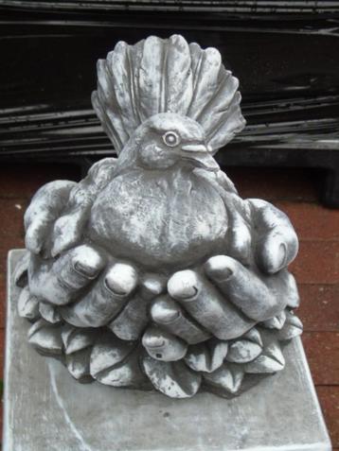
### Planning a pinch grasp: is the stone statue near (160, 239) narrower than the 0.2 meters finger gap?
no

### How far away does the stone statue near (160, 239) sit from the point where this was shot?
about 1.002 meters

